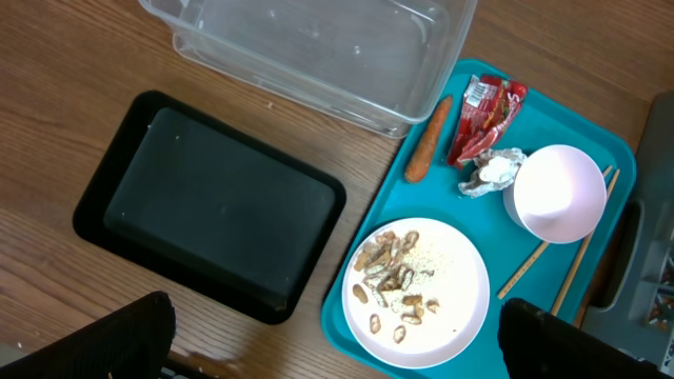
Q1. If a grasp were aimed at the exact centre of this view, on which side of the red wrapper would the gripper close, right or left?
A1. left

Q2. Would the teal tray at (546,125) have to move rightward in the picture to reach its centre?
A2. no

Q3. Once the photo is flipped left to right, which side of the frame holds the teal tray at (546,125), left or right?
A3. left

